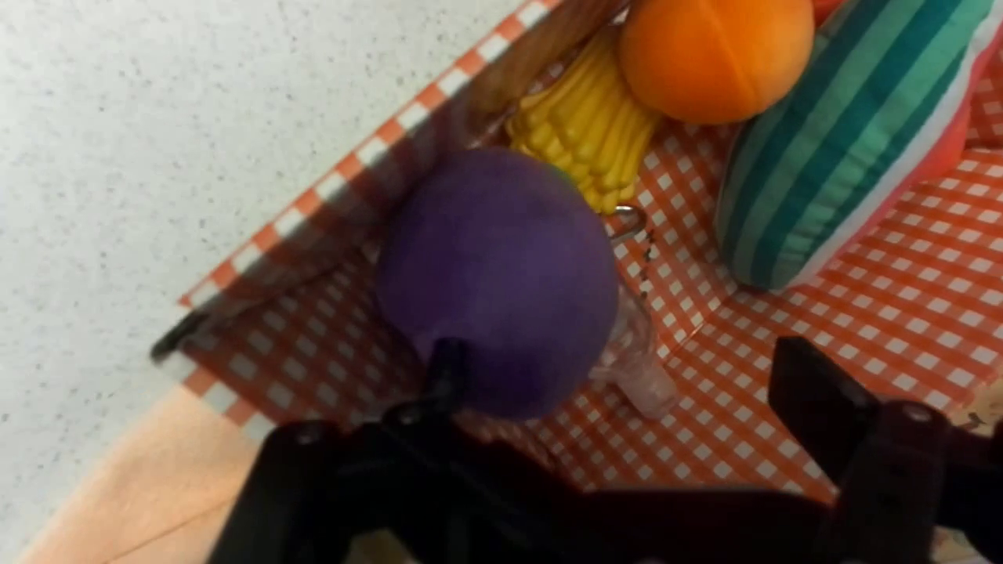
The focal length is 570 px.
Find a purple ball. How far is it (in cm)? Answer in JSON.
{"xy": [501, 258], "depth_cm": 14.9}
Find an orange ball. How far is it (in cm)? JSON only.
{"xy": [717, 58], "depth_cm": 16.6}
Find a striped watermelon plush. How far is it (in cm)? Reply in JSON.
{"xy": [845, 133], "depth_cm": 17.8}
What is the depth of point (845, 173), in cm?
18.1
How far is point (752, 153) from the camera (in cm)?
20.2
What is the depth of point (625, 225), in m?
0.234
